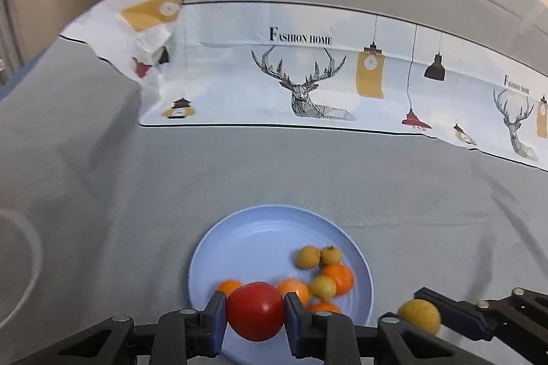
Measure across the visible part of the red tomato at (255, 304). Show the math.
Actual span ≈ 2.7 cm
Edges: (255, 282), (255, 341)
Span in pixels = 341 − 282 = 59 px
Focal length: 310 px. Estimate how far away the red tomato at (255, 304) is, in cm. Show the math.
Distance from the camera = focal length × actual span ÷ span in pixels = 310 × 2.7 ÷ 59 = 14.2 cm
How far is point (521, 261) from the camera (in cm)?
37.2
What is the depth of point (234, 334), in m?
0.288
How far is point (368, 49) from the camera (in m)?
0.528
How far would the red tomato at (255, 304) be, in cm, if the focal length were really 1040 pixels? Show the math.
Distance from the camera = focal length × actual span ÷ span in pixels = 1040 × 2.7 ÷ 59 = 47.6 cm
